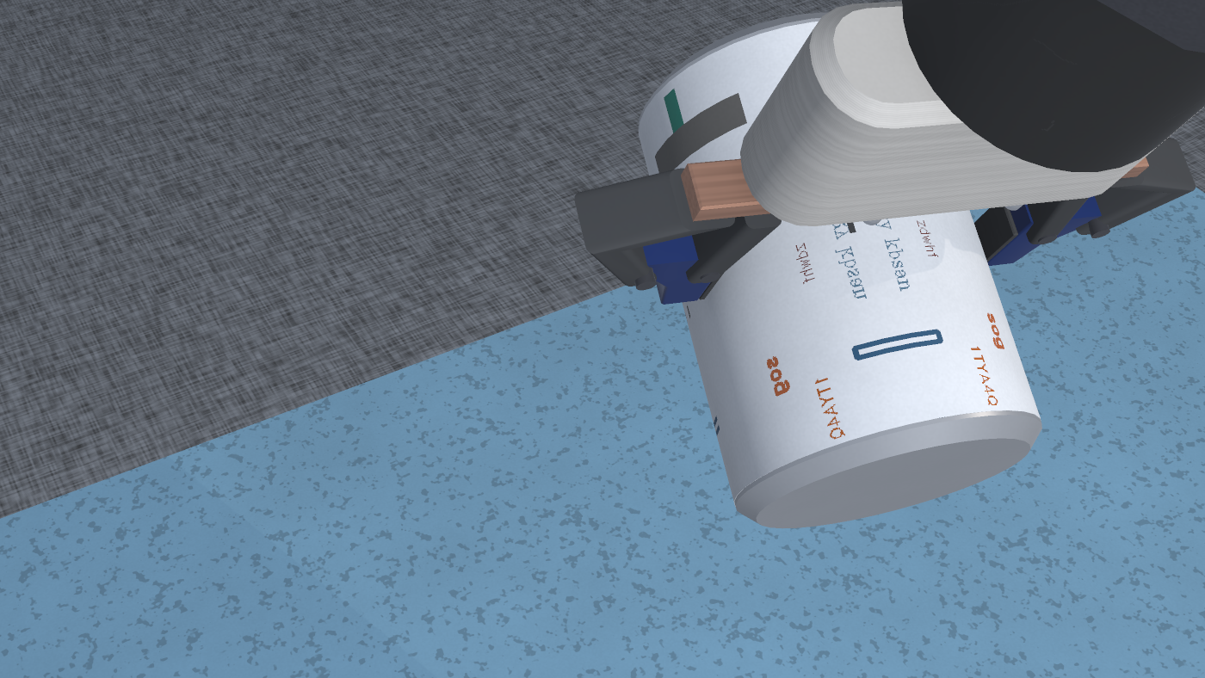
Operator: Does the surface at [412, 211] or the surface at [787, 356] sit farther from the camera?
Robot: Of the surface at [412, 211] and the surface at [787, 356], the more distant from the viewpoint is the surface at [412, 211].
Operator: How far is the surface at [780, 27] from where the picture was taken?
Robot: The distance from the camera to the surface at [780, 27] comes out to 33.6 centimeters.
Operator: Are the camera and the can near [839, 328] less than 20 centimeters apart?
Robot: no
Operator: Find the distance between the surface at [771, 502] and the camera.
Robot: The surface at [771, 502] is at a depth of 32.3 centimeters.
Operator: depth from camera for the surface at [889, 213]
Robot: Looking through the camera, the surface at [889, 213] is about 28.9 centimeters away.
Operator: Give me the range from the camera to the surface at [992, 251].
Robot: The surface at [992, 251] lies at roughly 35.0 centimeters from the camera.
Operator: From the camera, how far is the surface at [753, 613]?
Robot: Relative to the camera, the surface at [753, 613] sits at a depth of 44.2 centimeters.
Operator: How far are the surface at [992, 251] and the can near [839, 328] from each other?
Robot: The Euclidean distance from the surface at [992, 251] to the can near [839, 328] measures 6.2 centimeters.
